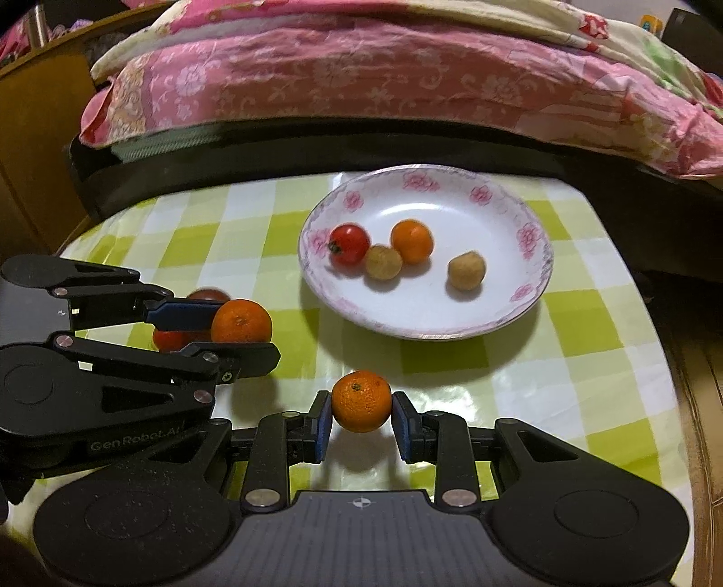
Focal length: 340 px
Operator: How far is the tomato located at (349, 244) from where the picture was taken? Round it.
Robot: Its depth is about 23 centimetres.
Operator: Please tell me the depth of the surface at (627, 219) as seen from the camera. Round it.
Robot: Its depth is about 32 centimetres.
Operator: how far away is the surface at (351, 357) from the camera in this shot
Round it.
Robot: Its depth is about 21 centimetres.
Operator: Is it more than 41 centimetres from the camera to the surface at (450, 332)? Return a boolean.
Robot: false
